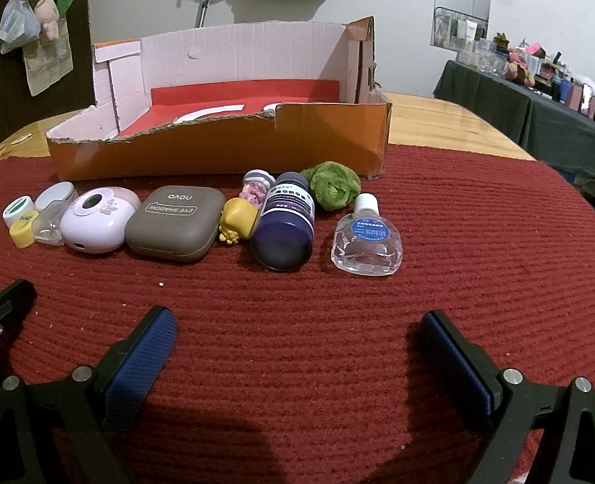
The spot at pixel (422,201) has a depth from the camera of 18.3cm.
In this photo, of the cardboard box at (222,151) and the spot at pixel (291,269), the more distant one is the cardboard box at (222,151).
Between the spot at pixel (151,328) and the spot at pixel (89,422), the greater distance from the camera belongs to the spot at pixel (151,328).
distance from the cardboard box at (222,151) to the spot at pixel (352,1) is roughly 127.1cm
